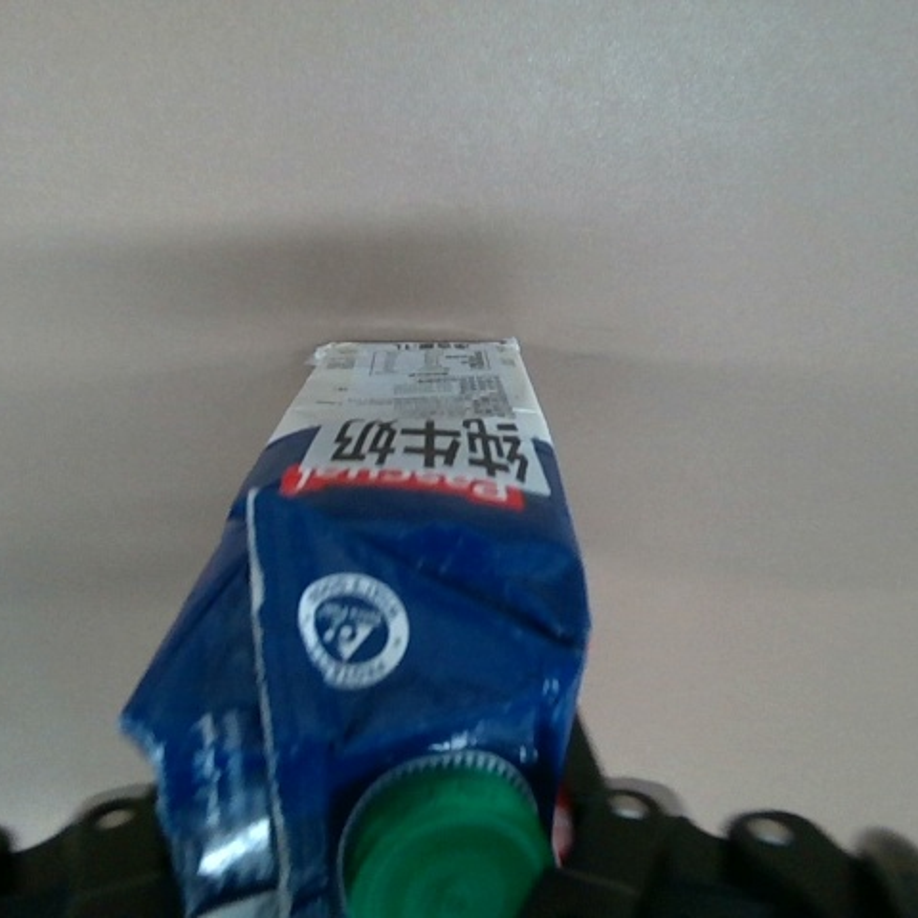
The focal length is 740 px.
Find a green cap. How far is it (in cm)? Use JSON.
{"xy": [444, 842], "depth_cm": 9.3}
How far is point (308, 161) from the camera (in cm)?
25.0
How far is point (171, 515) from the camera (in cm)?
30.0
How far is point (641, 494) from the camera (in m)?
0.290
